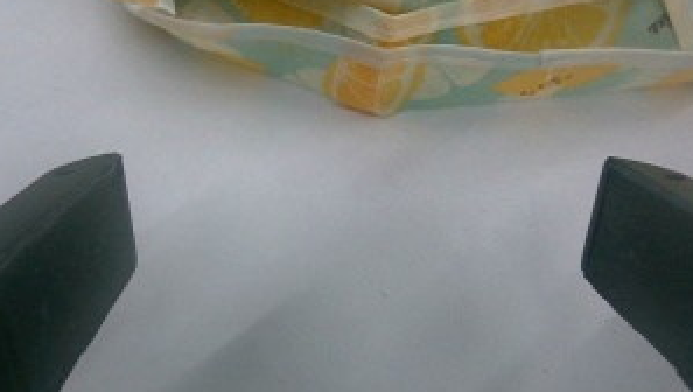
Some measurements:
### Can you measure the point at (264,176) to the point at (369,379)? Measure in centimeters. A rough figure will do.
~6 cm.

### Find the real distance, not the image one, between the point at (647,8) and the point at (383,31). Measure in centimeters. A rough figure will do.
~8 cm.

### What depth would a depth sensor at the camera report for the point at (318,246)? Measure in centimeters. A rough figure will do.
~13 cm.

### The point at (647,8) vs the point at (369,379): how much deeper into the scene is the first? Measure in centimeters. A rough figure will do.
~4 cm.

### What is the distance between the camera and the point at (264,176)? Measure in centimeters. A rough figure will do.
~14 cm.

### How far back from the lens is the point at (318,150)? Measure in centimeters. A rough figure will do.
~14 cm.

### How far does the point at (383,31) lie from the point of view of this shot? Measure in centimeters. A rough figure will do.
~14 cm.

